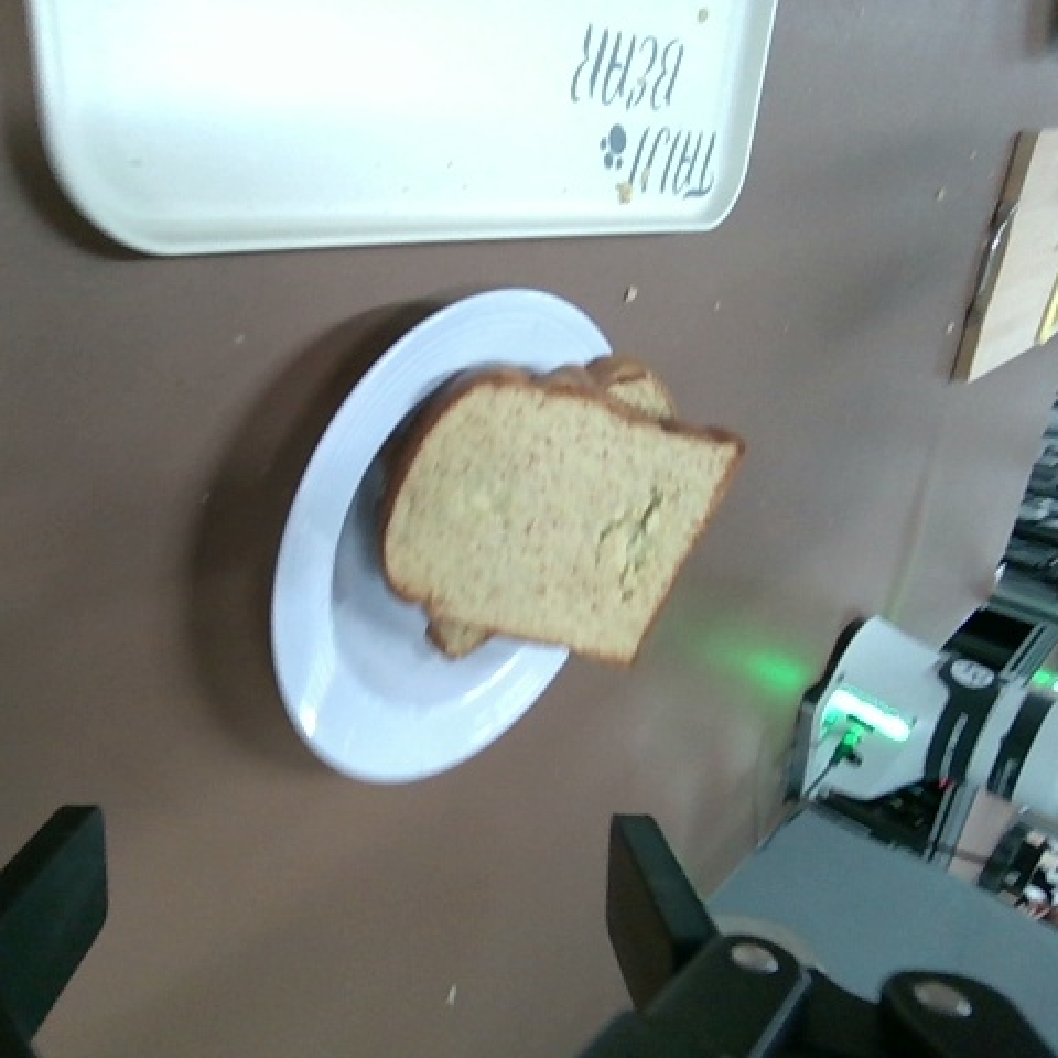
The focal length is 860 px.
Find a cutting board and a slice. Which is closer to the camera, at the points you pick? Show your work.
Cutting board: pixel (1034, 219), depth ≈ 86.2 cm
Slice: pixel (549, 508), depth ≈ 34.6 cm
Depths: 34.6 < 86.2
Closer: slice
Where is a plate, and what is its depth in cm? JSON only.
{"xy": [378, 704], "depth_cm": 37.4}
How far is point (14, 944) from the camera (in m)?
0.119
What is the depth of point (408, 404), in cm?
32.1
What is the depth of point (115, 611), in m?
0.295
